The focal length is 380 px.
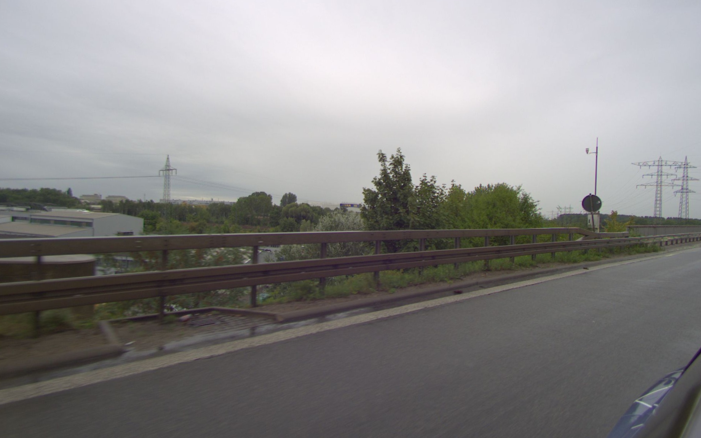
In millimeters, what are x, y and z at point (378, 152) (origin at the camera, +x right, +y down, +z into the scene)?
(1148, -2637, 15418)

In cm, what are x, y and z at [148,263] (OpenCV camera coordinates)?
(-539, 115, 1003)

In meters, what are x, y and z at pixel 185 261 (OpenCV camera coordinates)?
(-3.86, 0.95, 8.81)

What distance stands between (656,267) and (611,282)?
4.46 m

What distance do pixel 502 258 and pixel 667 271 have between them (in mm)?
4328

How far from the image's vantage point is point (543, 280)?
8841 mm

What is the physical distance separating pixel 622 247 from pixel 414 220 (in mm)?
10115

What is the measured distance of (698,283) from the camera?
857cm

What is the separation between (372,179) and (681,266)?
10.4 metres

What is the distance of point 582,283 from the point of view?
27.8ft

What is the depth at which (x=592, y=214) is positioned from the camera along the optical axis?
18946 millimetres

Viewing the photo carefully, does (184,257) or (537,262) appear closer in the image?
(184,257)

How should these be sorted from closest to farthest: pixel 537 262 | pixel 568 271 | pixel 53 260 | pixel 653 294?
1. pixel 53 260
2. pixel 653 294
3. pixel 568 271
4. pixel 537 262

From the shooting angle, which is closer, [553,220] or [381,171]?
[381,171]

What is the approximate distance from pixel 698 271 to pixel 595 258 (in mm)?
2759

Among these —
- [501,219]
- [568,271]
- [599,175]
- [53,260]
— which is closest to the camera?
[53,260]

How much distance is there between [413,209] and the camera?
13.6 meters

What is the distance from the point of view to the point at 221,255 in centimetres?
897

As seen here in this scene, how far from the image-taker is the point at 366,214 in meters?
15.5

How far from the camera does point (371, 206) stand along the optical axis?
1648 cm

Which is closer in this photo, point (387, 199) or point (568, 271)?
point (568, 271)

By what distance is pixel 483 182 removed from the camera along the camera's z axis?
50657mm

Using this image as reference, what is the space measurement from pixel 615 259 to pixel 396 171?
8357mm
